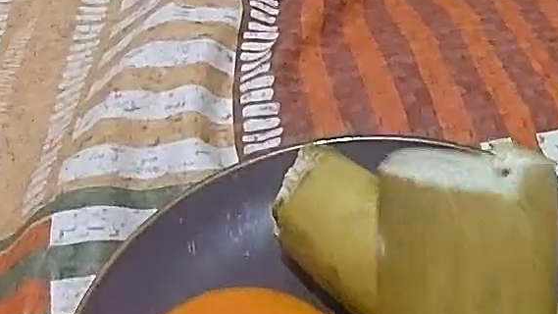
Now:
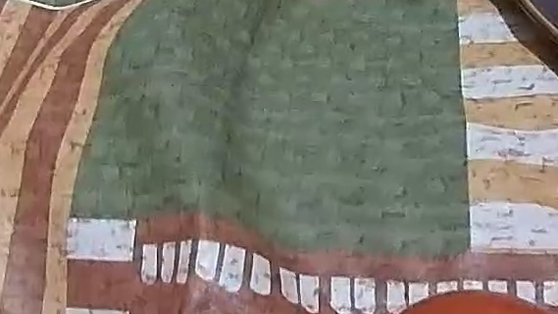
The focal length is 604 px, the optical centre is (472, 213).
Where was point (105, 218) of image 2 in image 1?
out of view
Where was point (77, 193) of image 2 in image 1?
out of view
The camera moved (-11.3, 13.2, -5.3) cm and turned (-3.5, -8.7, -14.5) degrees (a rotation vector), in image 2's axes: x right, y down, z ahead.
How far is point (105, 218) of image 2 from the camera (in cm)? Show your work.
Same point in image 1: out of view, so can't triangulate
Estimated depth ~ 12.8 cm
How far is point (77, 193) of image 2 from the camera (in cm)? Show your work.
Same point in image 1: out of view, so can't triangulate
Estimated depth ~ 12.9 cm
